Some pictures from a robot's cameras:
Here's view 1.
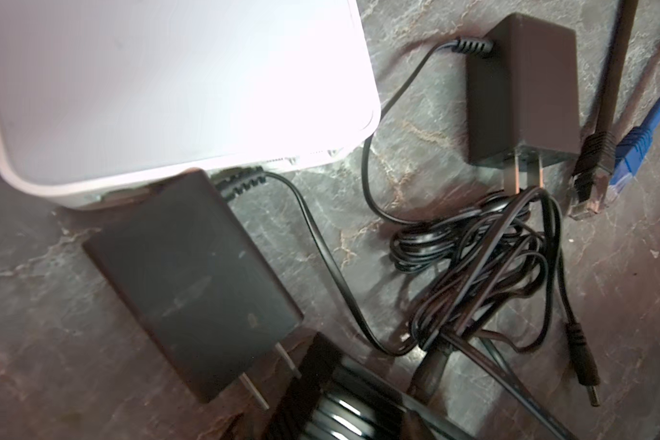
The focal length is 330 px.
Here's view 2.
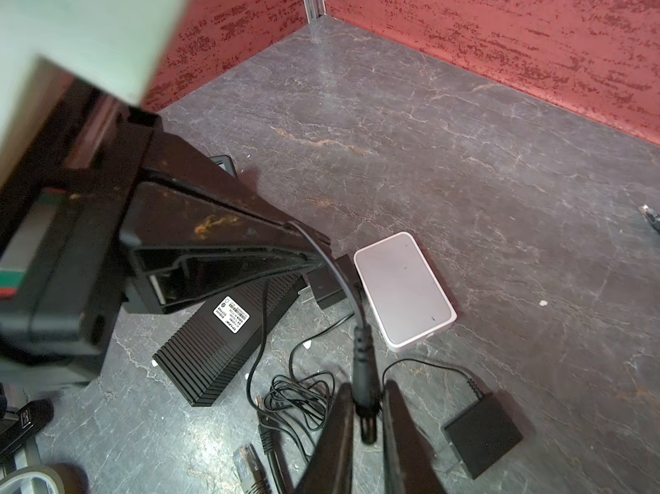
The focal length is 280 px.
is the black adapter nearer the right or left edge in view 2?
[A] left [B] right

B

